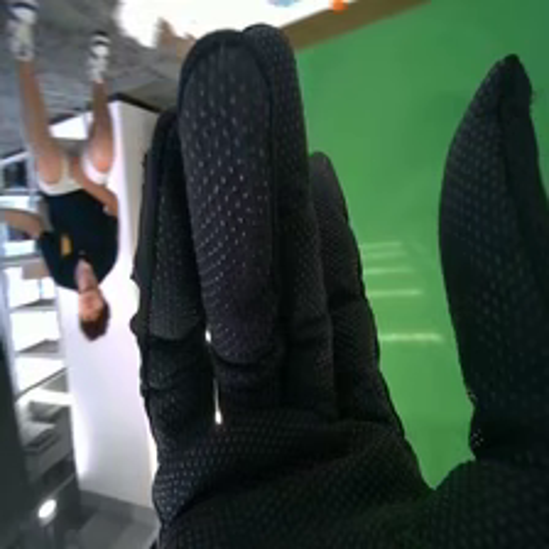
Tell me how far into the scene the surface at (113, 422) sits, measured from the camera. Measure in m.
Close to 3.154 m.
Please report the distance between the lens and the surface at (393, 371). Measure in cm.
I'd say 114.9 cm.
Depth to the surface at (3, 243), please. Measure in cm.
Roughly 402.3 cm.
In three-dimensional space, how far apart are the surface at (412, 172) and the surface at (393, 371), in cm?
About 45.7 cm.
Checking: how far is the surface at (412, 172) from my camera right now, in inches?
I'd estimate 41.6 in.
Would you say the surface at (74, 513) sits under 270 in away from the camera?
Yes.
